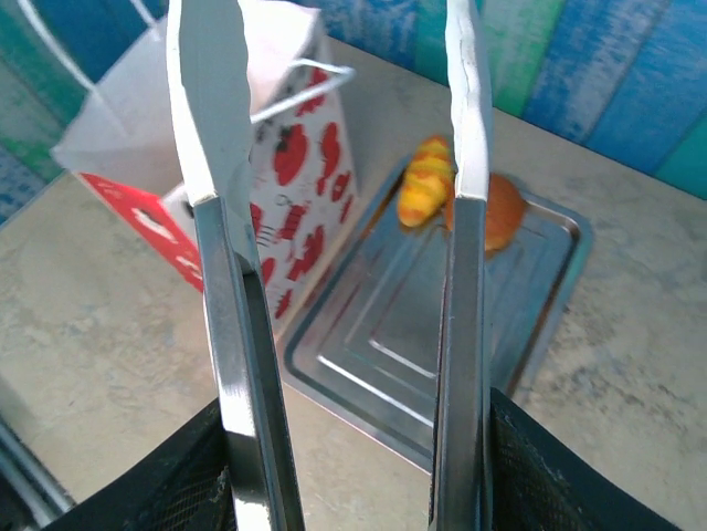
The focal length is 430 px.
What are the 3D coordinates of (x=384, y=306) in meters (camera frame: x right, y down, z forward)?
(0.037, 0.051, 0.510)

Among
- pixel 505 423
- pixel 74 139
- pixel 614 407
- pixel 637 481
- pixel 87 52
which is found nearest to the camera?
pixel 505 423

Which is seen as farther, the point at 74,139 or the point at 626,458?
the point at 626,458

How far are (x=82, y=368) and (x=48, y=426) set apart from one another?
0.223 feet

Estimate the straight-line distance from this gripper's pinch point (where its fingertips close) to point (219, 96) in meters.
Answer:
0.08

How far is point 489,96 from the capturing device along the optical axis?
107 millimetres

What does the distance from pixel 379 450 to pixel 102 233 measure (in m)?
0.46

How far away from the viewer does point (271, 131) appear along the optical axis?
33.7 cm

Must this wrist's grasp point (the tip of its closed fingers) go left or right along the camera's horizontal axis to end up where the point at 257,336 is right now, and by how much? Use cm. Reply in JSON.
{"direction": "left", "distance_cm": 2.2}

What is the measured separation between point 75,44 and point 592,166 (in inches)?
29.43

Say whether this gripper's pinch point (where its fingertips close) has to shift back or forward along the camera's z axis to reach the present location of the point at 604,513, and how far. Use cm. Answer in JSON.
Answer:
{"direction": "back", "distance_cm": 4.2}

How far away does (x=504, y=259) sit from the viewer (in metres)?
0.52

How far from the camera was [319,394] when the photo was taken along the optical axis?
18.38 inches

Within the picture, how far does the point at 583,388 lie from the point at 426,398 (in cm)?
16.4

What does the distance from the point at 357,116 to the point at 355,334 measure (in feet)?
1.09

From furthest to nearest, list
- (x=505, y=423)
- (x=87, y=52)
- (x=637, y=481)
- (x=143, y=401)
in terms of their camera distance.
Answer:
(x=87, y=52), (x=143, y=401), (x=637, y=481), (x=505, y=423)

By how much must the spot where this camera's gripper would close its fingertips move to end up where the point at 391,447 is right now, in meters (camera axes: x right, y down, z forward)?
(0.037, 0.156, 0.346)

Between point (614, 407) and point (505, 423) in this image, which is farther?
point (614, 407)

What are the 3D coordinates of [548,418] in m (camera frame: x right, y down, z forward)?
(0.201, 0.160, 0.443)

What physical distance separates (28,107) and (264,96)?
1.393 feet

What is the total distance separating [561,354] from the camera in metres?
0.47

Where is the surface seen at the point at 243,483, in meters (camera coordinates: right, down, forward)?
(-0.020, 0.039, 0.077)

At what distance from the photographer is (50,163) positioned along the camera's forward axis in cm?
68.3

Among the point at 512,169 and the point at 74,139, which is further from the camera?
the point at 512,169

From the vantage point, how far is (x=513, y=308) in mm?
495

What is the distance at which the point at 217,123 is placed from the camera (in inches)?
4.18

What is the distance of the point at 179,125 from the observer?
0.325 ft
